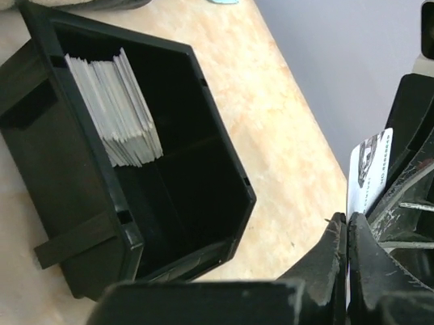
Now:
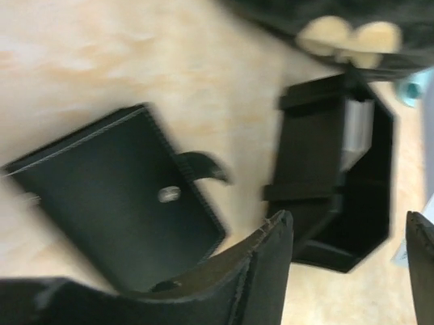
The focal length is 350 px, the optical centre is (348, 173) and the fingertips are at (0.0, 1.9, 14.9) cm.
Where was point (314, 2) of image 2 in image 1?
out of view
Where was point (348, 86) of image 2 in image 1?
[50, 52]
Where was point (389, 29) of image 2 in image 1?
out of view
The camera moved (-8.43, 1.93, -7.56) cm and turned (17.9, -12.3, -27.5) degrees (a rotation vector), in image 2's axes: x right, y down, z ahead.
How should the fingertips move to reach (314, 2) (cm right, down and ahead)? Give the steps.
Same point in image 1: out of view, so can't triangulate
Depth by eye ≈ 25.5 cm
Right of the camera = (x − centre x) × depth ÷ focal length = (314 − 348) × 25.5 ÷ 350 = -2.5 cm
Down from the camera = (y − centre y) × depth ÷ focal length = (2 − 173) × 25.5 ÷ 350 = -12.5 cm
Offset = (right, down, depth) − fingertips = (-2.5, -12.5, 25.5) − (0.0, 1.9, 14.9) = (-2.5, -14.4, 10.6) cm
Would the fingertips close on that exact spot? no
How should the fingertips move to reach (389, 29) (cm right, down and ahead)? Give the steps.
Same point in image 1: out of view, so can't triangulate
Depth by eye ≈ 29.6 cm
Right of the camera = (x − centre x) × depth ÷ focal length = (389 − 348) × 29.6 ÷ 350 = 3.5 cm
Down from the camera = (y − centre y) × depth ÷ focal length = (29 − 173) × 29.6 ÷ 350 = -12.2 cm
Offset = (right, down, depth) − fingertips = (3.5, -12.2, 29.6) − (0.0, 1.9, 14.9) = (3.5, -14.1, 14.7) cm
Would the fingertips close on that exact spot? no
